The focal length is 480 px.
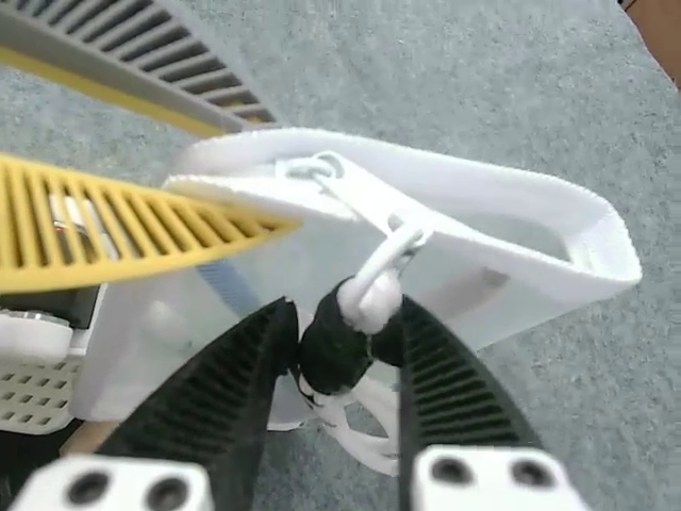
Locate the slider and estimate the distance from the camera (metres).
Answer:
(310, 168), 0.103 metres

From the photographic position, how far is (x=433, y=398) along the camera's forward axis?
0.09 metres

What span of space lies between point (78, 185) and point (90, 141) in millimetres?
279

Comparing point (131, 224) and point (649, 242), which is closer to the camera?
point (131, 224)

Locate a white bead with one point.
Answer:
(372, 297)

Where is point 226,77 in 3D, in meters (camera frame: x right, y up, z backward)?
(-0.024, 0.038, -0.106)

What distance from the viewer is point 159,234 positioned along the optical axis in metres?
0.10

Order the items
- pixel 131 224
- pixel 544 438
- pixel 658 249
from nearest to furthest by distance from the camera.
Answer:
pixel 131 224 → pixel 544 438 → pixel 658 249

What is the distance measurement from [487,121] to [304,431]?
0.28 m

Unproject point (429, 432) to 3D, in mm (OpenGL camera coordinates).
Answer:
(17, -32, -86)

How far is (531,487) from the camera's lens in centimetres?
7.1

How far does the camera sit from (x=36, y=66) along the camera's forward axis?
9.2 centimetres

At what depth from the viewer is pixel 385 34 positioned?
0.41 m

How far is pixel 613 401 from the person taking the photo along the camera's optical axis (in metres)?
0.34

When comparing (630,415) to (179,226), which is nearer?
(179,226)

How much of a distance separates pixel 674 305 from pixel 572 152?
5.57 inches

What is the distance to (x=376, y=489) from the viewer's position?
0.29 m

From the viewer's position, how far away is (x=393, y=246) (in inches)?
3.95
